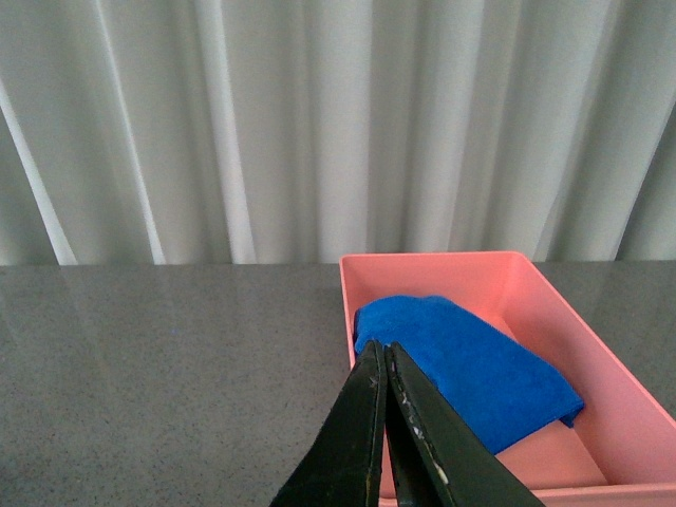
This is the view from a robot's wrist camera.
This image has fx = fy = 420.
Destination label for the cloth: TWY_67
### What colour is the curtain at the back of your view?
The curtain is a pale grey or off-white.

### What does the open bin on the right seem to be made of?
Plastic

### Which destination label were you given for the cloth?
The destination label for the cloth is TWY_67.

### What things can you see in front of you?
A bin, a folded cloth, a countertop, a curtain and gripper fingers

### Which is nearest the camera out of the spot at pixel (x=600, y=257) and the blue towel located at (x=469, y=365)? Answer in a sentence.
Of the spot at pixel (x=600, y=257) and the blue towel located at (x=469, y=365), the camera is closer to the blue towel located at (x=469, y=365).

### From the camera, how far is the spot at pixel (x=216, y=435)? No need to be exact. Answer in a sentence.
In this image, the depth of the spot at pixel (x=216, y=435) is roughly 42 cm.

